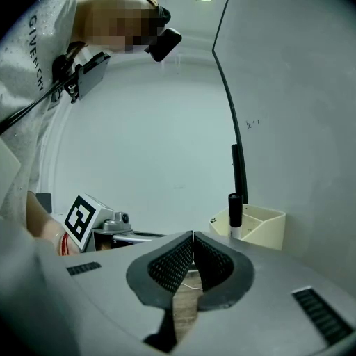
Input: Which is nearer to the camera, would you say: the spot at pixel (229,176) or the marker located at (234,209)? Use a full sentence.
Output: In the comparison between the spot at pixel (229,176) and the marker located at (234,209), the closer to the camera is the marker located at (234,209).
Input: Which is the far one, the spot at pixel (240,168) or the spot at pixel (132,191)? Use a full sentence.
Output: For the spot at pixel (240,168) versus the spot at pixel (132,191), the deeper object is the spot at pixel (132,191).
Input: What's the distance from my viewpoint to the spot at pixel (136,156) (centimeters)? Use a full sentence.
Output: The estimated depth of the spot at pixel (136,156) from the camera is 118.6 cm.
Input: So how far away from us is the spot at pixel (124,137) in this picture (centimeters)? Use a full sentence.
Output: The spot at pixel (124,137) appears at a camera distance of 116.4 cm.
